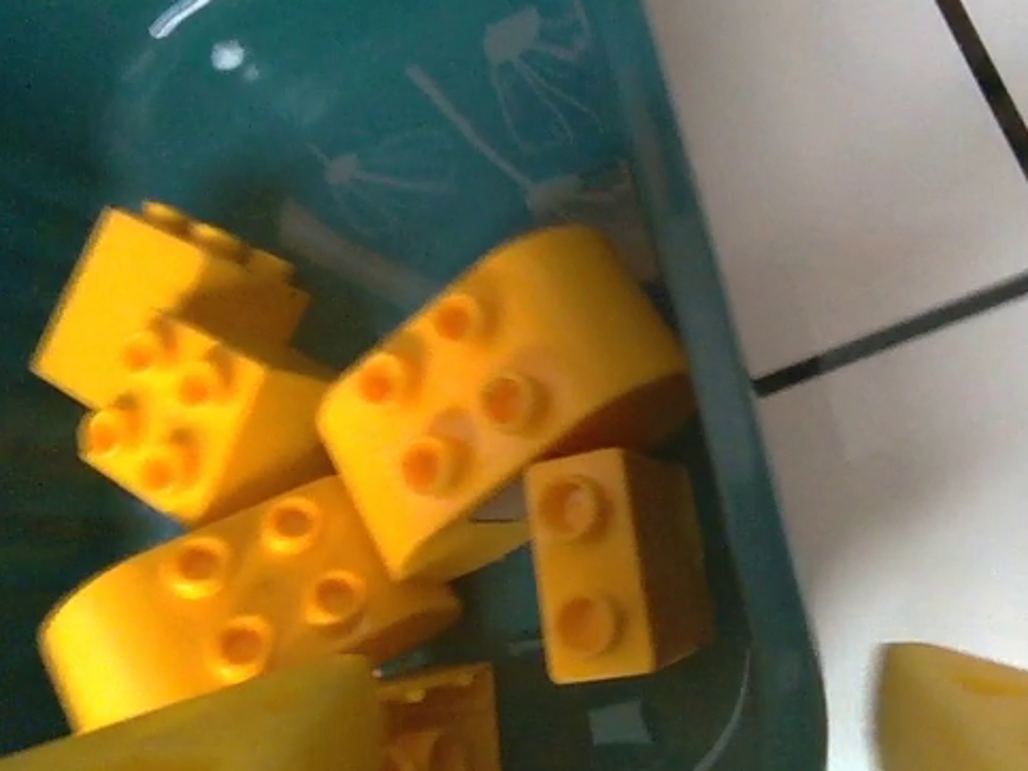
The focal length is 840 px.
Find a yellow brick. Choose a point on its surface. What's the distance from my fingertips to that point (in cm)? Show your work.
Where the fingertips would meet: at (622, 694), depth ≈ 9.3 cm
Yellow brick: at (545, 354), depth ≈ 12.6 cm
Ahead = object depth - fingertip depth = 12.6 - 9.3 = 3.3 cm
Right of the fingertips ≈ -1.1 cm
Down from the fingertips ≈ -3.9 cm
Distance = √(ahead² + right² + down²) = √(3.3² + (-1.1)² + (-3.9)²) = 5.2 cm
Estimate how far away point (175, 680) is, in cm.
12.9
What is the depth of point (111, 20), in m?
0.219
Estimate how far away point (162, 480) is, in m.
0.148
